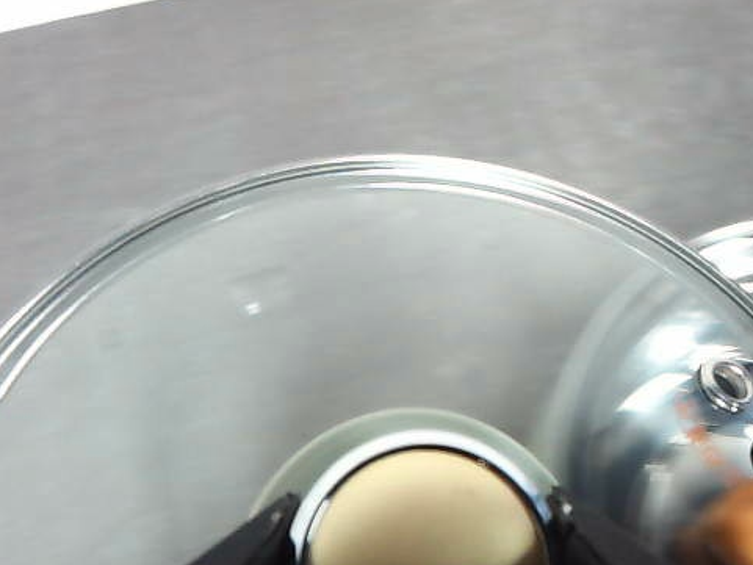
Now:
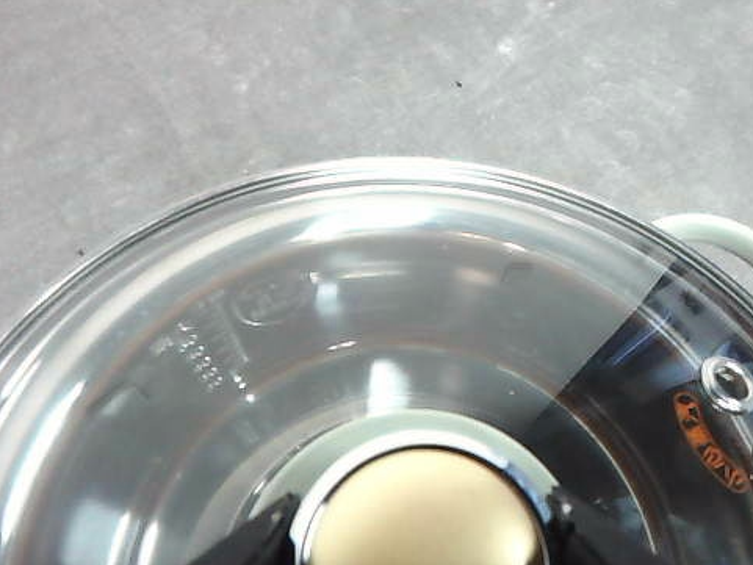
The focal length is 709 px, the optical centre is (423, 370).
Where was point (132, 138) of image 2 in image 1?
[535, 160]
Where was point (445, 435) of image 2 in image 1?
moved
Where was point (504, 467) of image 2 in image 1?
moved
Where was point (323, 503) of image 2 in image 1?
moved
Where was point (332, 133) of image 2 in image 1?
[700, 182]
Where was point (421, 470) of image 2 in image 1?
moved
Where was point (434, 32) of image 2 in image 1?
out of view
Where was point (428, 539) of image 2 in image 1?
moved
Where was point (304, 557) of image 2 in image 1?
moved
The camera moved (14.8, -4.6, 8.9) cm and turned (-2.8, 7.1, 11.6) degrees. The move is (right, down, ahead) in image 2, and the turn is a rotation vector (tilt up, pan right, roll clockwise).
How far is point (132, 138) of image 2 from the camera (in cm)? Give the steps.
In image 1: (535, 160)
Lens distortion: small
Corrected for the turn = (535, 160) rotated by (2.8, -7.1, -11.6) degrees = (400, 114)
Disparity in x = 400 - 132 = 268 px
Pixels from centre = 400 - 423 = -23 px
Depth = (focal length * move right - pixels from centre * move ahead) / disparity = (709 * 14.8 - (-23) * 8.9) / 268 = (10493.2 - (-204.7)) / 268 = 10697.9 / 268 = 39.9 cm
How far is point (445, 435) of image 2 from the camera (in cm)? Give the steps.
In image 1: it moved, so can't triangulate
Depth by eye ≈ 11.2 cm
